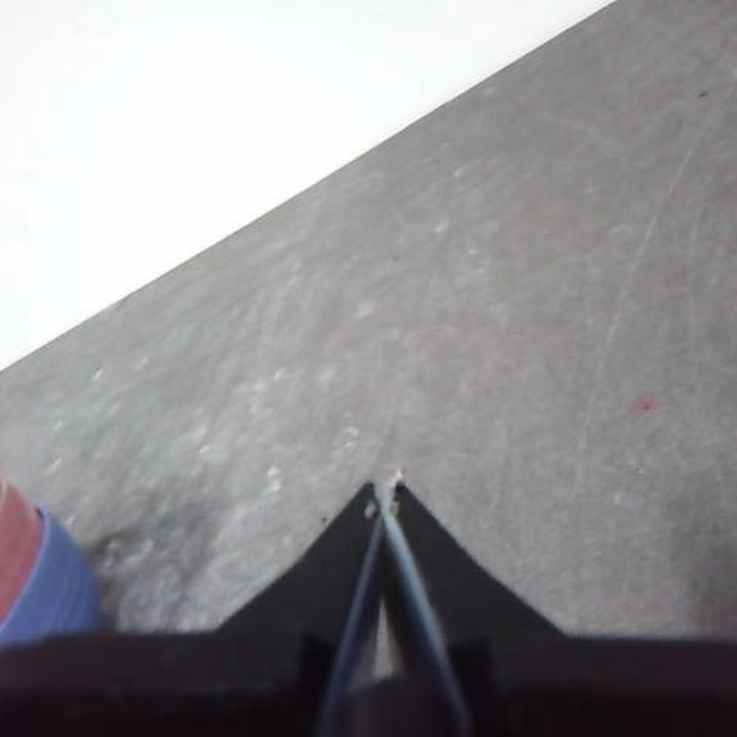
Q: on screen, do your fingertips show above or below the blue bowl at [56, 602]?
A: In the image, the fingertips are above the blue bowl at [56, 602].
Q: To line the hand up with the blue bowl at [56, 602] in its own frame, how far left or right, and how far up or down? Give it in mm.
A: The gripper should go 150 mm to the left and 145 mm down.
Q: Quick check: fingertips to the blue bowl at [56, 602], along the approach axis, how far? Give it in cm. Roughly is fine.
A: About 14 cm.
